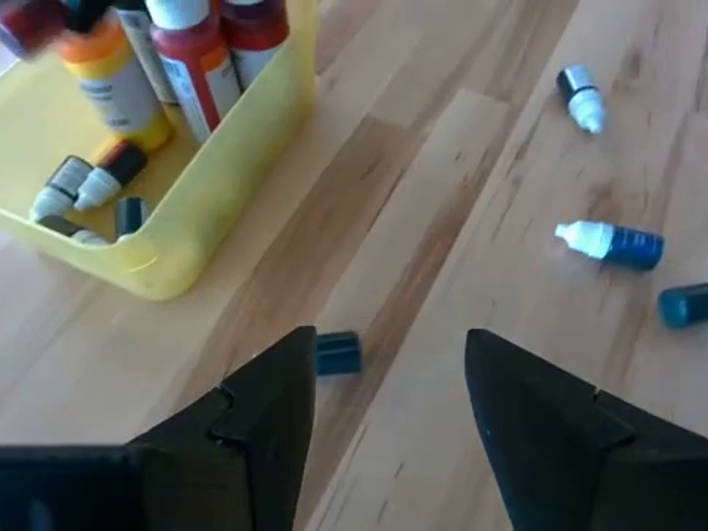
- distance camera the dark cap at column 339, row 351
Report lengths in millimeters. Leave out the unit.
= 216
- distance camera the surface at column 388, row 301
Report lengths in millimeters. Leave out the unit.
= 244
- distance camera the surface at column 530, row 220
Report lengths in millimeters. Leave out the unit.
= 265
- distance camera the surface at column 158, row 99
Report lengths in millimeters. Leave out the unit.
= 284
